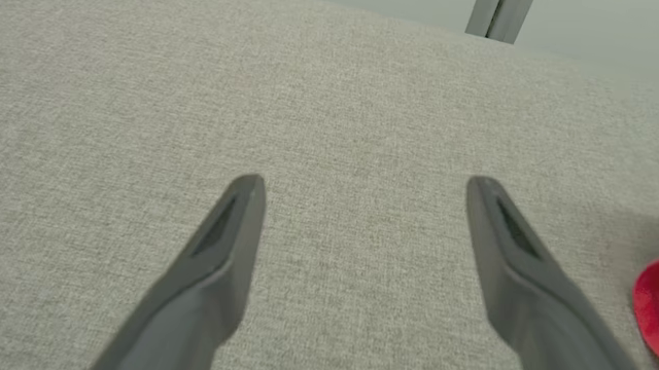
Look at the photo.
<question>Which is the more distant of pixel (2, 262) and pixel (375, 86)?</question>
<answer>pixel (375, 86)</answer>
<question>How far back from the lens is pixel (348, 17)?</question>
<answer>392 mm</answer>
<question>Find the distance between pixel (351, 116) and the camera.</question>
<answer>281 mm</answer>
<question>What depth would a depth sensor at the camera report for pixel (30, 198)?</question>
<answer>208 mm</answer>
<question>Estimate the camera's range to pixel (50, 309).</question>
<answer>177 mm</answer>
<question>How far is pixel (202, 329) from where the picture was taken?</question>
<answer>77 mm</answer>
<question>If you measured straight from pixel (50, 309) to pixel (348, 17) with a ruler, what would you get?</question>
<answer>300 mm</answer>
